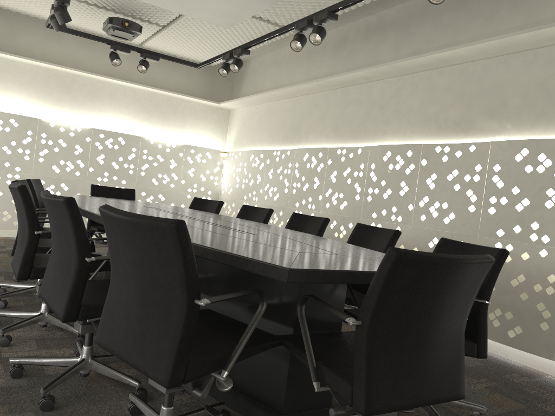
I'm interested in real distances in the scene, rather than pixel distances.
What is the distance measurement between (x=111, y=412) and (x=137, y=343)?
548 mm

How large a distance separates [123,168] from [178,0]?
10.1ft

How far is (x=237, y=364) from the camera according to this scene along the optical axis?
6.16 ft

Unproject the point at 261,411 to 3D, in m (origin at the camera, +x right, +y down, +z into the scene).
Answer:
(-0.06, 0.75, 1.77)

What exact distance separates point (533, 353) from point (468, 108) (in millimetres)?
1740

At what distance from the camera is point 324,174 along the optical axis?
15.7 feet

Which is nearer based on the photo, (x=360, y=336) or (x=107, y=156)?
(x=360, y=336)

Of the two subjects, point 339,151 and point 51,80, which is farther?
point 51,80

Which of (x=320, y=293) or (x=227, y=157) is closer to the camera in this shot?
(x=320, y=293)

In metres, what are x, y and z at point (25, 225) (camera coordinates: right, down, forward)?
(-1.20, 0.08, 2.28)

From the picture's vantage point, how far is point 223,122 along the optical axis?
6904 mm

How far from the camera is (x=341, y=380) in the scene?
132 centimetres

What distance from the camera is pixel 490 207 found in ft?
10.6

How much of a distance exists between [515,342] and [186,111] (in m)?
5.02

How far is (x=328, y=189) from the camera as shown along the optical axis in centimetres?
472

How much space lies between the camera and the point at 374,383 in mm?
1257

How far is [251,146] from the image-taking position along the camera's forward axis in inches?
248

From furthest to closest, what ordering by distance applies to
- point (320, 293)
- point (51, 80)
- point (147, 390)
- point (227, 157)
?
1. point (227, 157)
2. point (51, 80)
3. point (147, 390)
4. point (320, 293)

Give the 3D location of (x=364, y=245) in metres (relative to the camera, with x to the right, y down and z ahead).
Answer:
(0.51, 0.22, 2.79)

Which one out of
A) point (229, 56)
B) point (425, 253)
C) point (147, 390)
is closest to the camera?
point (425, 253)

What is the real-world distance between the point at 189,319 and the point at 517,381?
7.20ft

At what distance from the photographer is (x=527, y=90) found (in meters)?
3.16

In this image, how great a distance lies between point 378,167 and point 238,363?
105 inches
